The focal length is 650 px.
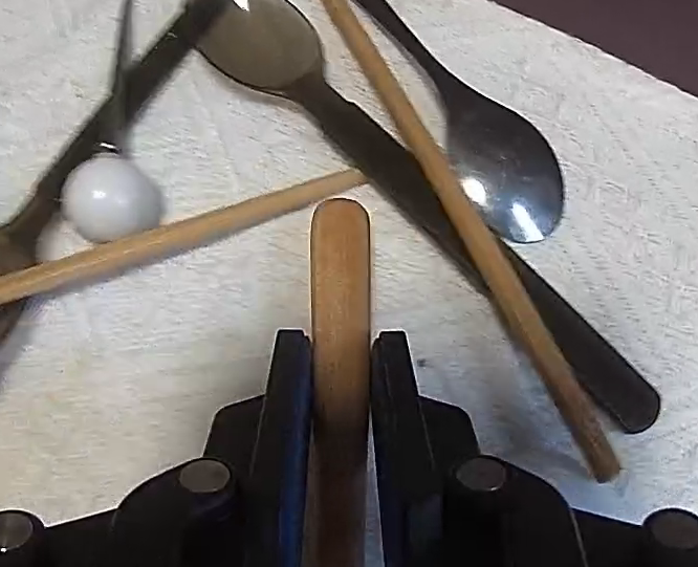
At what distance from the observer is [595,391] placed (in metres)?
0.130

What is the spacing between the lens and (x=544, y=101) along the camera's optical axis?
0.165 meters

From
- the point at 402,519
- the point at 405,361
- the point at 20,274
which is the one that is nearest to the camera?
the point at 402,519

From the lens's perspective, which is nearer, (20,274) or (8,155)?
(20,274)

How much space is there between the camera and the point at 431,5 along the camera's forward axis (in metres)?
0.182

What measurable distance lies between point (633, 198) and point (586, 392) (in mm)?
53

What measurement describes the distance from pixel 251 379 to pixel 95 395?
36 millimetres

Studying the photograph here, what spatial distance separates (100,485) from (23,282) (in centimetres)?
5.1

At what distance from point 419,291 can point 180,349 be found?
0.180 feet

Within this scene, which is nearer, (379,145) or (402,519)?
(402,519)

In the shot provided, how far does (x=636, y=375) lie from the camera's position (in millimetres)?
131

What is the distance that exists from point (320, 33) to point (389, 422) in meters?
0.123

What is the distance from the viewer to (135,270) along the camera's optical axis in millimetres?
149

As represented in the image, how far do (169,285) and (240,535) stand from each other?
3.13 inches

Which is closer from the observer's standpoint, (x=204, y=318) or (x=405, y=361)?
(x=405, y=361)

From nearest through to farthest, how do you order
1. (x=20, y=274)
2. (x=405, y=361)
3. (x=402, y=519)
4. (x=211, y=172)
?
(x=402, y=519) < (x=405, y=361) < (x=20, y=274) < (x=211, y=172)

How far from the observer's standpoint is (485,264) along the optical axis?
0.139 metres

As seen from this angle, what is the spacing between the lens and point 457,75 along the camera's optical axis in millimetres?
169

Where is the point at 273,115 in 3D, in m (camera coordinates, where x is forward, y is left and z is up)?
(0.166, 0.020, 0.044)

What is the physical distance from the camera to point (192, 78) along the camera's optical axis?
0.570 feet

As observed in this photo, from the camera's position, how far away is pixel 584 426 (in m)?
0.127

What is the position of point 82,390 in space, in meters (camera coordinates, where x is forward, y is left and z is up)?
(0.137, 0.060, -0.026)

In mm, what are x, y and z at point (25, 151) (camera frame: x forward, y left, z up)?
(165, 93, 35)
